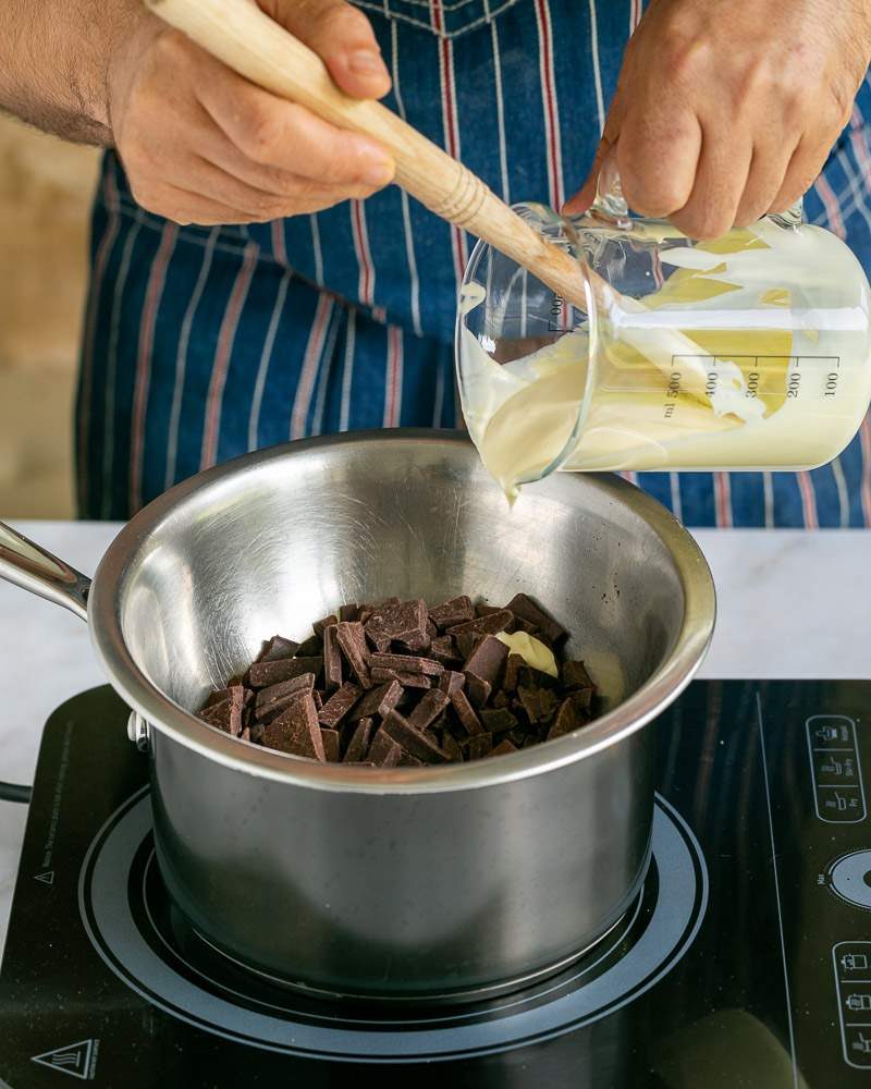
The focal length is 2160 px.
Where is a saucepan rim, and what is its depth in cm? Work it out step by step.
Position in the image: (397, 777)
Edges: (93, 641), (702, 650)
Apparent size = sqrt((702 - 93)^2 + (650 - 641)^2) = 609 px
Real size: about 20.5 cm
Distance = focal length * real size / apparent size = 2160 * 20.5 / 609 = 72.7 cm
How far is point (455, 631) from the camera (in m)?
0.872
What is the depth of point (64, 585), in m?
0.800
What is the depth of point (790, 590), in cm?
98.9
